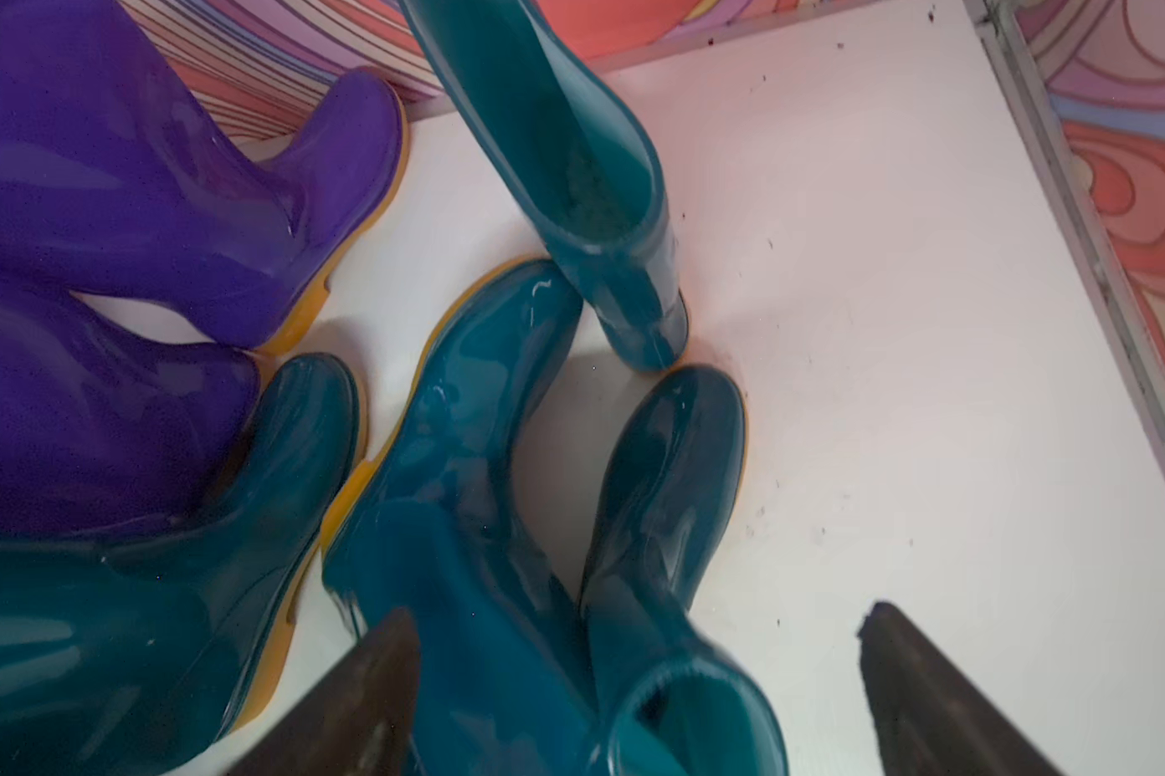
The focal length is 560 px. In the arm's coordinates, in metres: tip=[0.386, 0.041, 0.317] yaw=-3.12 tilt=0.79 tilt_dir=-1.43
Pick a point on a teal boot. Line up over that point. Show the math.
Teal boot: at (61, 661)
Where the gripper would land: (698, 553)
Offset right in the picture ≈ -0.294 m
Offset up in the picture ≈ -0.043 m
Picture right, in the arm's axes = (cos(yaw), sin(yaw)) = (cos(-3.12), sin(-3.12)) = (-1.000, -0.022)
Picture up, in the arm's axes = (-sin(yaw), cos(yaw)) = (0.022, -1.000)
Move = offset right * picture right + offset up * picture up = -0.294 * (-1.000, -0.022) + (-0.043) * (0.022, -1.000) = (0.293, 0.049) m
Target = tip + move = (0.386, 0.041) + (0.293, 0.049) = (0.679, 0.090) m
Distance to move = sqrt(0.293^2 + 0.049^2) = 0.297 m
Lined up before moving (within 0.02 m)? 0.297 >= 0.02, so no
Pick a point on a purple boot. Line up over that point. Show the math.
Purple boot: at (49, 155)
Where the gripper would land: (698, 553)
Offset right in the picture ≈ -0.301 m
Offset up in the picture ≈ 0.171 m
Picture right, in the arm's axes = (cos(yaw), sin(yaw)) = (cos(-3.12), sin(-3.12)) = (-1.000, -0.022)
Picture up, in the arm's axes = (-sin(yaw), cos(yaw)) = (0.022, -1.000)
Move = offset right * picture right + offset up * picture up = -0.301 * (-1.000, -0.022) + 0.171 * (0.022, -1.000) = (0.305, -0.164) m
Target = tip + move = (0.386, 0.041) + (0.305, -0.164) = (0.691, -0.123) m
Distance to move = sqrt(0.305^2 + (-0.164)^2) = 0.346 m
Lined up before moving (within 0.02 m)? 0.346 >= 0.02, so no
